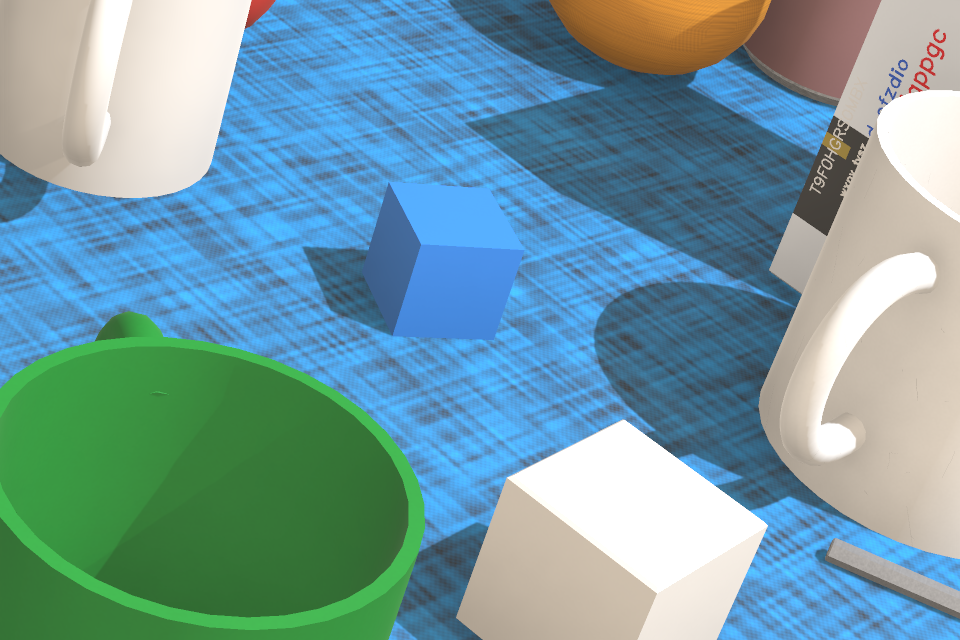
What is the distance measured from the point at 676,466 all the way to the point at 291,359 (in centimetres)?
11.6

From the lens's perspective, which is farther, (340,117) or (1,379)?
(340,117)

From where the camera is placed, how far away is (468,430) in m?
0.56

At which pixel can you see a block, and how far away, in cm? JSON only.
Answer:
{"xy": [441, 261], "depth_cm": 57.5}

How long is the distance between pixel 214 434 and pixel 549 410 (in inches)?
6.36

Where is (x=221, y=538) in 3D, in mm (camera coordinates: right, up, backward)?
(-52, -44, -444)

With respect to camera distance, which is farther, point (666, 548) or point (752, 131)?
point (752, 131)

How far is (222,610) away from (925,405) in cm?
19.5

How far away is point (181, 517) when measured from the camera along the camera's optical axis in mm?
442

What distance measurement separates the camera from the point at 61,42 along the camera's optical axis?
579 mm

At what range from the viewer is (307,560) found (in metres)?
0.44

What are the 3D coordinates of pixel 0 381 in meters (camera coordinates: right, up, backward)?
(-0.113, -0.014, -0.523)

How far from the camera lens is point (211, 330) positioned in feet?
1.85

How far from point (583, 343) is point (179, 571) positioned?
0.19 m

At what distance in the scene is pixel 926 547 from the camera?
0.57 m

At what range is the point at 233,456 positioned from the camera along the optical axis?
0.43m

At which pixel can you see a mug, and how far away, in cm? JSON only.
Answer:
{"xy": [196, 498], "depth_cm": 44.0}

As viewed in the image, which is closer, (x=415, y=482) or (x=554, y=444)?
(x=415, y=482)

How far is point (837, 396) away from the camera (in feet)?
1.86
